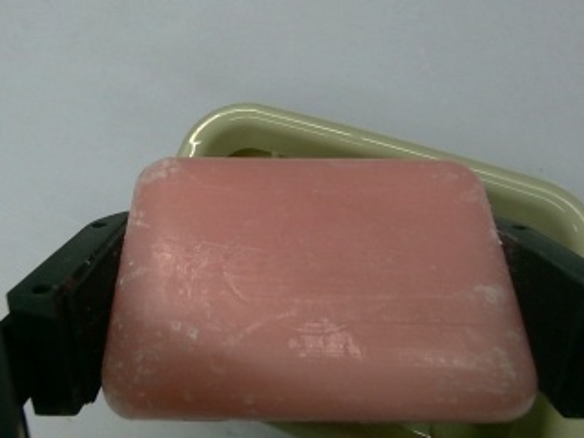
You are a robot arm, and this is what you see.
The soap at pixel (x=316, y=285) is at a depth of 6.9 cm.
Comparing the surface at (x=292, y=254) with the dish at pixel (x=564, y=214), the object at greater depth is the dish at pixel (x=564, y=214).
The distance from the camera to the surface at (x=411, y=380) is 6.3 cm.
